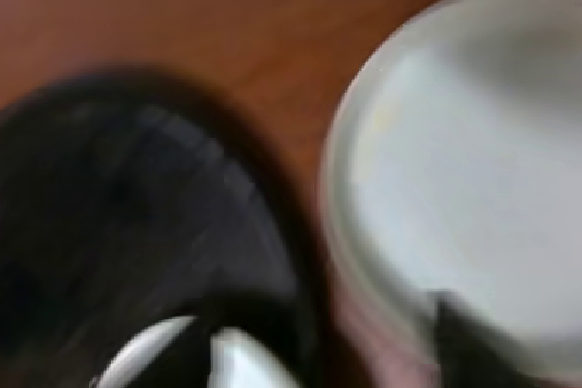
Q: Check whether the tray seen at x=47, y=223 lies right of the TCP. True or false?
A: False
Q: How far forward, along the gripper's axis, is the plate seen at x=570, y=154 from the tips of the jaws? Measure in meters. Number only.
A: 0.135
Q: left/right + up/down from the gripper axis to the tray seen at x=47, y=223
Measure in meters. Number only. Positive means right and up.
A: -0.200, -0.111
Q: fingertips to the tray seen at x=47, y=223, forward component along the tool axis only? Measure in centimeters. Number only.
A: 22.0
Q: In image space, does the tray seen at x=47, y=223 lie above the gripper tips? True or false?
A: True
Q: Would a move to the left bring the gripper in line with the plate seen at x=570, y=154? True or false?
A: False
